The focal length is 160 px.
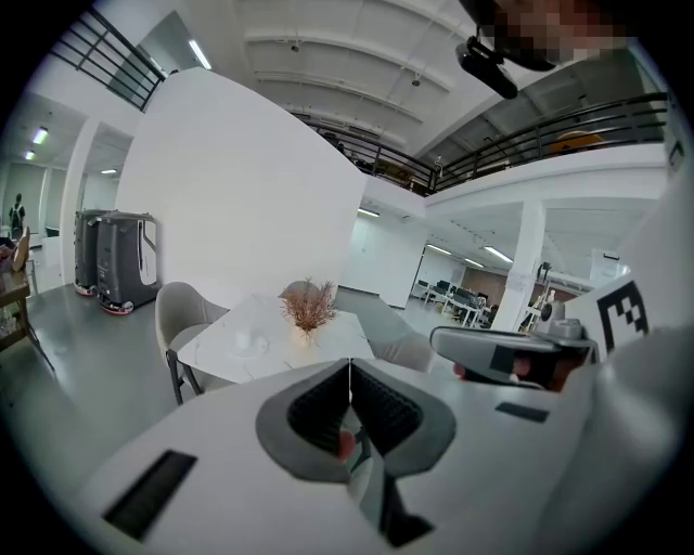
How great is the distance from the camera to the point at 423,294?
564.5 centimetres

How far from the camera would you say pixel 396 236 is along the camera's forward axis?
433.1cm

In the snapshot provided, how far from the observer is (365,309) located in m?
3.696

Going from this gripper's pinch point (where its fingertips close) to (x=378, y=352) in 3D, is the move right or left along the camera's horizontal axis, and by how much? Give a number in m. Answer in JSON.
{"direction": "right", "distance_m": 0.202}

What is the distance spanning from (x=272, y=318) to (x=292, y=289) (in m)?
0.551

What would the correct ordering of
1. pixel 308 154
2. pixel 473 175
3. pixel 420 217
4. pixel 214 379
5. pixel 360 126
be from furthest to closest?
pixel 360 126 → pixel 420 217 → pixel 473 175 → pixel 308 154 → pixel 214 379

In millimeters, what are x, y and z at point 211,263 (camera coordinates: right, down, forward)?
(-1606, -152, 1611)

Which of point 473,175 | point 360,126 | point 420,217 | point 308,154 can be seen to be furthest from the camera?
point 360,126

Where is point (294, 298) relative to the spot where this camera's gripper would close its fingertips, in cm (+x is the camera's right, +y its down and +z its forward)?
(-20.4, 2.7, 47.0)

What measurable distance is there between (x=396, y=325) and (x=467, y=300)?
290.9 cm

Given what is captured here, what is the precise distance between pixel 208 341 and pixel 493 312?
21.454ft

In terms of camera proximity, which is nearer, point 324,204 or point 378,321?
point 324,204

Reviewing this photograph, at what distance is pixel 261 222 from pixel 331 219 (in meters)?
0.767

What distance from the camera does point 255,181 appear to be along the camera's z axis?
5.013 feet

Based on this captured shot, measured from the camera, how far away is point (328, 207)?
1696 millimetres

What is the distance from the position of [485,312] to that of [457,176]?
4.452m

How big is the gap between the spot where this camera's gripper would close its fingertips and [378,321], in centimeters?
328.2

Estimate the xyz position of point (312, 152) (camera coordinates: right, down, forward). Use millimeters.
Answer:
(-391, -1391, 1549)

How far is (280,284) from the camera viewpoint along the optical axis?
177.4 cm

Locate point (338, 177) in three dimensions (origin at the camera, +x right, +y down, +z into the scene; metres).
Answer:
(-0.100, -1.102, 1.645)

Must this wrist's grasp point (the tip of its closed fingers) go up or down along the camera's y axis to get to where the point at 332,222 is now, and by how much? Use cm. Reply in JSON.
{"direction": "up", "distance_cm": 64.5}

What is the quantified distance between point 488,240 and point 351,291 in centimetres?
380.5

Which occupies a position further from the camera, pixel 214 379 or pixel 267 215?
pixel 267 215

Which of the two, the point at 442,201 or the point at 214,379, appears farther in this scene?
the point at 442,201

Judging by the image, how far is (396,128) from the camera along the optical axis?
416.7 cm

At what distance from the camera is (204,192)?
1.435 m

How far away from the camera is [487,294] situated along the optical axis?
4.767 m
